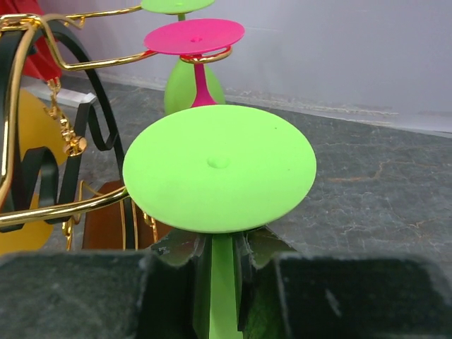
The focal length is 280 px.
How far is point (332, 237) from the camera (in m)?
0.381
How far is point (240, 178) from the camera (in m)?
0.101
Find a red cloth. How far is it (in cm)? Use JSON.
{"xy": [39, 66], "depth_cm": 50.9}
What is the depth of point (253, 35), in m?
0.488
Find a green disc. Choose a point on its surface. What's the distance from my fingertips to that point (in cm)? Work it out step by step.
Where the fingertips would meet: at (222, 201), depth ≈ 14.9 cm
Green disc: at (217, 169), depth ≈ 10.4 cm
Forward = object depth − fingertip depth = 10.4 − 14.9 = -4.5 cm
Right of the fingertips ≈ -0.1 cm
Down from the fingertips ≈ -1.7 cm
Total distance = √(forward² + right² + down²) = √((-4.5)² + (-0.1)² + (-1.7)²) = 4.8 cm
